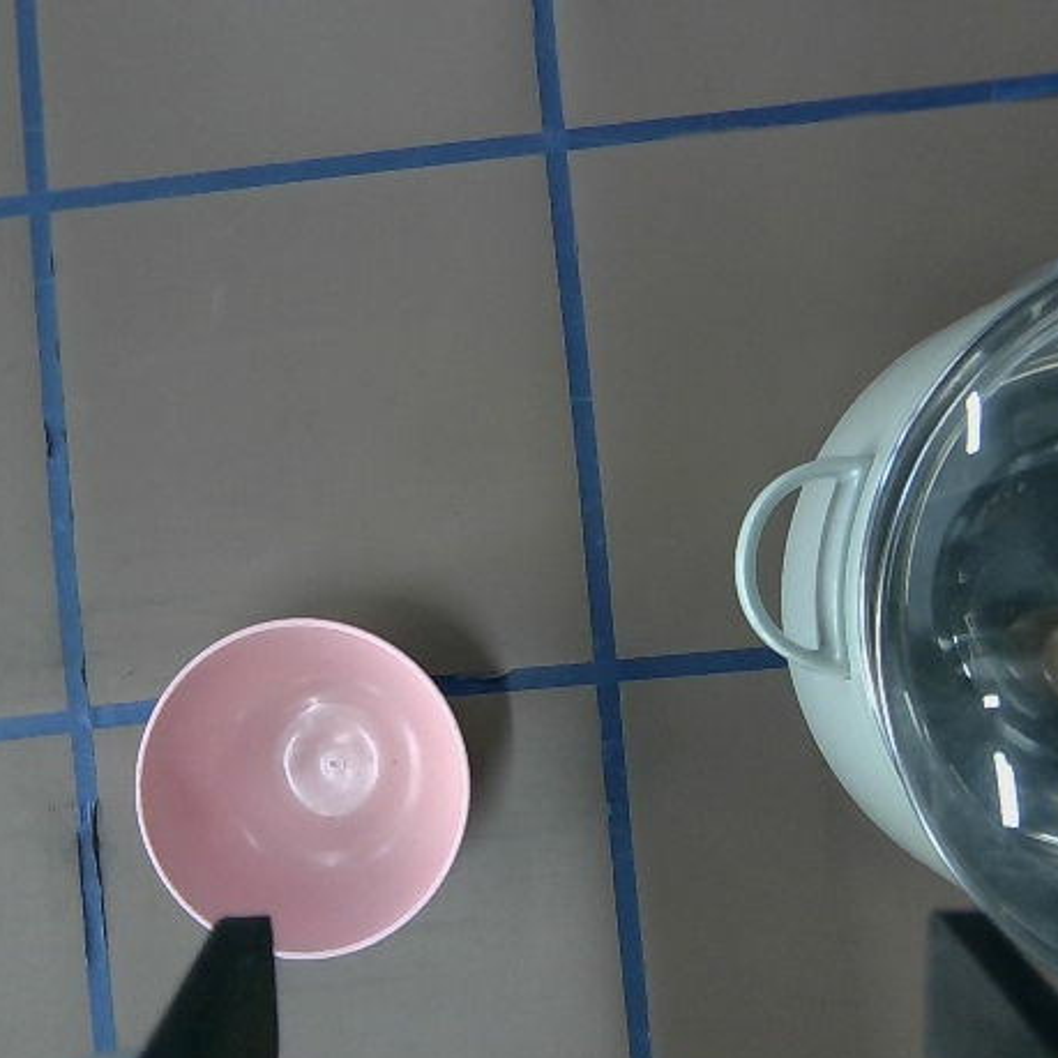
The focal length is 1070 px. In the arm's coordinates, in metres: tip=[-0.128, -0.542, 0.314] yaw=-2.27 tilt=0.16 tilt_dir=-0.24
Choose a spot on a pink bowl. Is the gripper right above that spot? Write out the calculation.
Pink bowl: pixel (303, 771)
Where the gripper would land: (589, 710)
Offset right in the image ≈ -0.127 m
Offset up in the image ≈ -0.027 m
Image right, in the arm's axes = (cos(yaw), sin(yaw)) = (cos(-2.27), sin(-2.27)) = (-0.644, -0.765)
Image up, in the arm's axes = (-sin(yaw), cos(yaw)) = (0.765, -0.644)
Move = offset right · image right + offset up · image up = -0.127 · (-0.644, -0.765) + (-0.027) · (0.765, -0.644) = (0.061, 0.115) m
Goal = tip + move = (-0.128, -0.542) + (0.061, 0.115) = (-0.067, -0.427) m
Length of the move = √(0.061² + 0.115²) = 0.130 m
Lined up (within 0.02 m)? 0.130 ≥ 0.02, so no
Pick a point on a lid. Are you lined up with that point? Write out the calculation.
Lid: pixel (1054, 531)
Where the gripper would land: (589, 710)
Offset right in the image ≈ 0.184 m
Offset up in the image ≈ 0.075 m
Image right, in the arm's axes = (cos(yaw), sin(yaw)) = (cos(-2.27), sin(-2.27)) = (-0.644, -0.765)
Image up, in the arm's axes = (-sin(yaw), cos(yaw)) = (0.765, -0.644)
Move = offset right · image right + offset up · image up = 0.184 · (-0.644, -0.765) + 0.075 · (0.765, -0.644) = (-0.061, -0.189) m
Goal = tip + move = (-0.128, -0.542) + (-0.061, -0.189) = (-0.189, -0.731) m
Length of the move = √((-0.061)² + (-0.189)²) = 0.199 m
Lined up (within 0.02 m)? 0.199 ≥ 0.02, so no
